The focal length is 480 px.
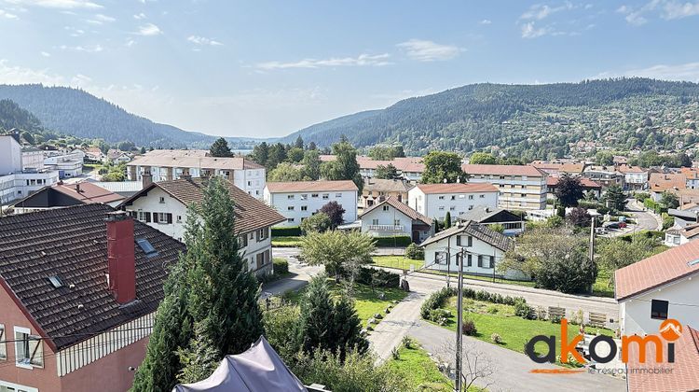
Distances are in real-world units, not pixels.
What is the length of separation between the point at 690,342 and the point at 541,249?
75.1 feet

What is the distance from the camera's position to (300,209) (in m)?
68.1

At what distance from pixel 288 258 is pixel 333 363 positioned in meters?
35.1

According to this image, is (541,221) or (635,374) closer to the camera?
(635,374)

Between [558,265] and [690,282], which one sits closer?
[690,282]

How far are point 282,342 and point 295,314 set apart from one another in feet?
4.18

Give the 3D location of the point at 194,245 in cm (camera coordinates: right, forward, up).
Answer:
(-469, 1458, -148)

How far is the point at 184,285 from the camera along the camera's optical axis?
564 inches

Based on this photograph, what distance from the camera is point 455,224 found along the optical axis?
6400 centimetres

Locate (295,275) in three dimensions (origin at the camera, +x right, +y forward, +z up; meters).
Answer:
(-4.44, 40.00, -6.61)

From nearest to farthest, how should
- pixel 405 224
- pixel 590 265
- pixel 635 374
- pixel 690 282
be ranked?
1. pixel 635 374
2. pixel 690 282
3. pixel 590 265
4. pixel 405 224

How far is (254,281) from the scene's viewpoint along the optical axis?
49.8 ft

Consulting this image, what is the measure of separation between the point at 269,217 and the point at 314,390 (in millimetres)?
26197

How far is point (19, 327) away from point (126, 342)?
3403mm

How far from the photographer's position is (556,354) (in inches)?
954

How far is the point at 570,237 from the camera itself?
40.5 metres

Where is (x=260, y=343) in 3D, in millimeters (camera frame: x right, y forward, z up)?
(-2116, 11469, -3513)

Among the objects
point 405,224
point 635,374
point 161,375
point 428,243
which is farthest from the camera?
point 405,224

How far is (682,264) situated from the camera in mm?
24750

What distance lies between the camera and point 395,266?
46.0m

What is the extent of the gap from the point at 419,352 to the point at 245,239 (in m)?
15.2

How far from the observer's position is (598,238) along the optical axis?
52688 millimetres
